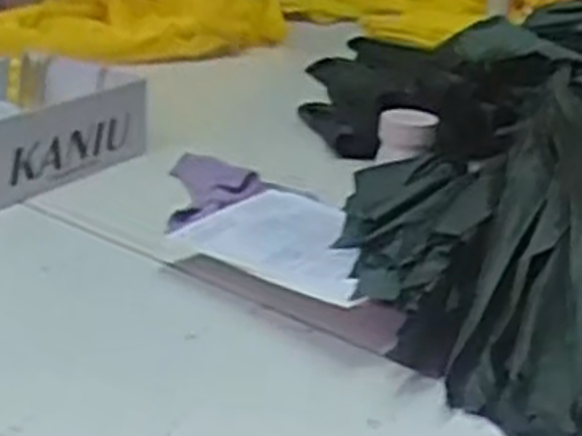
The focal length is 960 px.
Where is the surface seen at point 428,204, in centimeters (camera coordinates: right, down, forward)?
(14.7, -1.4, 102.2)

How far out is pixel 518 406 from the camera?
859mm

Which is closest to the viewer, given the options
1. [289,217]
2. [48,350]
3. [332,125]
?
[48,350]

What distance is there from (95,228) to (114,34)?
110.5cm

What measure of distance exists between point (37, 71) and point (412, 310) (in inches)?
33.15

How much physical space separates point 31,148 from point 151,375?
480 millimetres

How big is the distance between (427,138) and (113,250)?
394mm

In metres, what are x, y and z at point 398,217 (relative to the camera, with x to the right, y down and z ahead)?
(0.113, -0.001, 1.004)

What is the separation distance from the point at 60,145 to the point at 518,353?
688 mm

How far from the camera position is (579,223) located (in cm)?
107.7

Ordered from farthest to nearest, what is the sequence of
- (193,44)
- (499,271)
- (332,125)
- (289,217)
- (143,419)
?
(193,44)
(332,125)
(289,217)
(499,271)
(143,419)

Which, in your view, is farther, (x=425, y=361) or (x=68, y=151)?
(x=68, y=151)

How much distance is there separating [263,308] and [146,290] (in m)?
0.132

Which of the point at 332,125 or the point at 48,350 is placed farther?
the point at 332,125

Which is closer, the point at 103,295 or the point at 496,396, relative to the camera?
the point at 496,396

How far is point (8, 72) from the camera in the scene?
1453 millimetres

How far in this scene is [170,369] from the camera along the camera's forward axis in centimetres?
87.3

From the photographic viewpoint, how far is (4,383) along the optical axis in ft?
2.667

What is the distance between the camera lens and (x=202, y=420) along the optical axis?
821 mm

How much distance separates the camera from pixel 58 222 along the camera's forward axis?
120.0cm

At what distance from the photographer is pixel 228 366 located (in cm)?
90.3

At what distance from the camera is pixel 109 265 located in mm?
1080

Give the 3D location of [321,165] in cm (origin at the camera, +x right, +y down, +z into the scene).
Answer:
(5.4, -9.1, 168.3)
